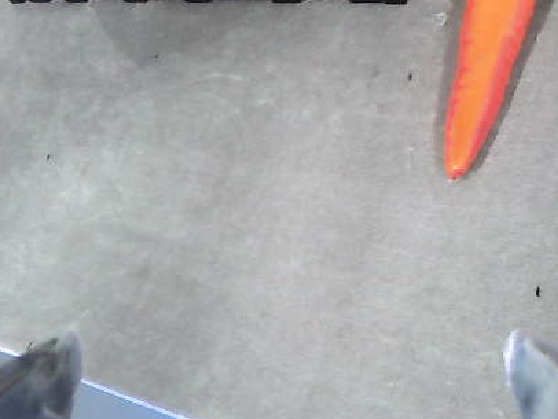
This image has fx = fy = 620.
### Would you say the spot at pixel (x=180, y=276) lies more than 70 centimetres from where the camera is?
nope

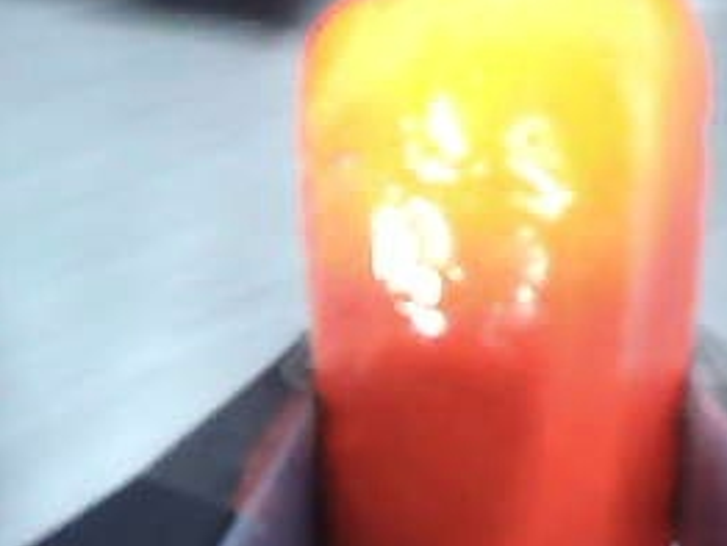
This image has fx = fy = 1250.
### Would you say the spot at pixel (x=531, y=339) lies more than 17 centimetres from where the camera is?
nope

